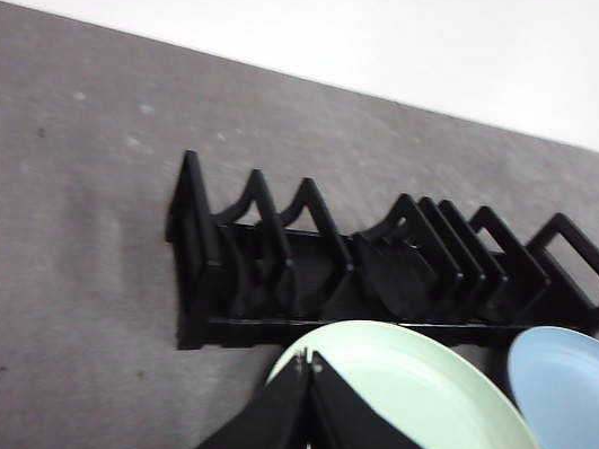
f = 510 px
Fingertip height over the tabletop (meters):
0.173
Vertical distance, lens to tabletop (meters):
0.273
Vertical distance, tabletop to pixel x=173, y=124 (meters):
0.000
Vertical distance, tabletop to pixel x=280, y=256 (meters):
0.070
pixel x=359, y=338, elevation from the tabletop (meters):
0.019
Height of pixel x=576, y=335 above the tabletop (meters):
0.020
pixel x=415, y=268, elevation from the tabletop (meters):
0.028
